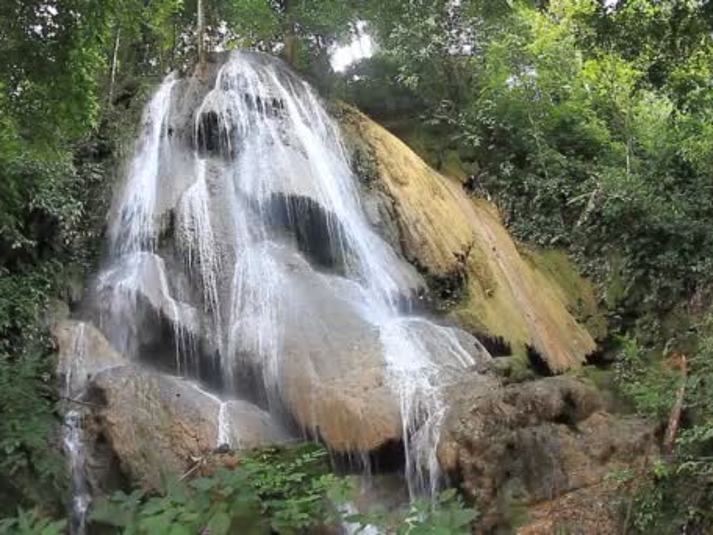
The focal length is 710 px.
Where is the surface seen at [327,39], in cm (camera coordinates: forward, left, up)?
(1841, 76, 589)

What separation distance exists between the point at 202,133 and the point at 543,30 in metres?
8.21

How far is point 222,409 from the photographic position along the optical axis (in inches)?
319

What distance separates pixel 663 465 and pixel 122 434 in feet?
16.7

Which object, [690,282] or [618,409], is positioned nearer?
[618,409]

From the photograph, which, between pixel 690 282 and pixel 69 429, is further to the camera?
pixel 690 282

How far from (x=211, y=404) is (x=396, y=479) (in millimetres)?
2256

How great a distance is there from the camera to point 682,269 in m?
11.9

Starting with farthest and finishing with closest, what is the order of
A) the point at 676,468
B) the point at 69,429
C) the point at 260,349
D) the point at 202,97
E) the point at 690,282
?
the point at 202,97
the point at 690,282
the point at 260,349
the point at 69,429
the point at 676,468

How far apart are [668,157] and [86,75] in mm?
10483

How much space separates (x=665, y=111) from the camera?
16382 millimetres

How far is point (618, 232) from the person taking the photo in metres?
13.2

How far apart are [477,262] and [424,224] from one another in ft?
3.63

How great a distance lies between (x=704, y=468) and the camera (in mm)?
5448

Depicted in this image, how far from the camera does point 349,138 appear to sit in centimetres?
1407

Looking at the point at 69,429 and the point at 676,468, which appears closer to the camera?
the point at 676,468

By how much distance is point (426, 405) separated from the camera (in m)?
7.92

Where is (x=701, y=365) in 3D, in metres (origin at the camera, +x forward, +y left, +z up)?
(7.04, -3.29, -0.93)

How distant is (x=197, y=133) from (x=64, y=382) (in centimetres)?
621

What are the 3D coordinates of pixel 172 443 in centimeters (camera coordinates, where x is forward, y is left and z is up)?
(741, 194, -186)

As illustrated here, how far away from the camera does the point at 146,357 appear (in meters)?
9.33

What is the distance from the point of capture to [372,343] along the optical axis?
899 centimetres

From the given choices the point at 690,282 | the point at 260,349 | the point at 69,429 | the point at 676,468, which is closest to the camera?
the point at 676,468
